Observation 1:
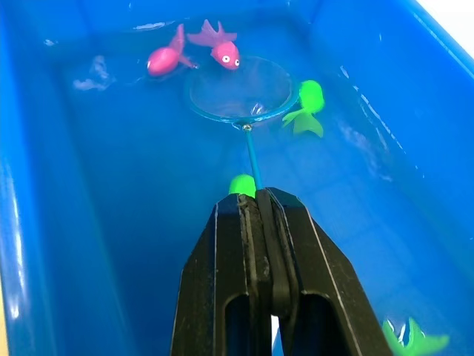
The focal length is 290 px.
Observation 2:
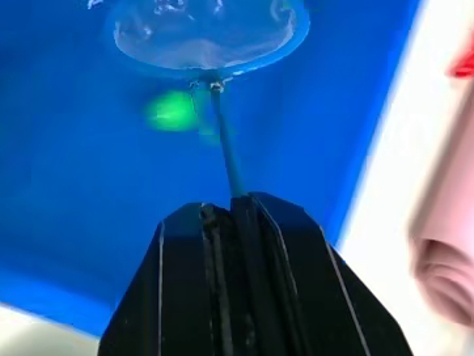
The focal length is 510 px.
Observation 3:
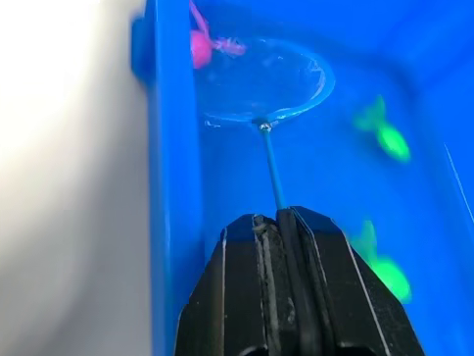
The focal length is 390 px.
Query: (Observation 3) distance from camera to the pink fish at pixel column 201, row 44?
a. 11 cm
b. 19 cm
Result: b. 19 cm
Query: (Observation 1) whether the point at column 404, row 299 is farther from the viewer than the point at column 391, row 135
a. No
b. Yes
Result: a. No
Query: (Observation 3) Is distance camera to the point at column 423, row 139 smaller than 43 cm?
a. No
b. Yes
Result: b. Yes
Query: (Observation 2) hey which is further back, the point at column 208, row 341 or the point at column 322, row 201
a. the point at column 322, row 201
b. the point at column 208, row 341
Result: a. the point at column 322, row 201
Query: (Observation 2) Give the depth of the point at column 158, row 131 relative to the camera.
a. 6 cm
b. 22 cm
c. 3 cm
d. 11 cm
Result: b. 22 cm
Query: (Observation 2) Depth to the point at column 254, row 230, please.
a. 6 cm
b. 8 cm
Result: b. 8 cm
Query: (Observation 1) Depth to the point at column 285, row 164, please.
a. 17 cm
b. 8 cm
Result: a. 17 cm
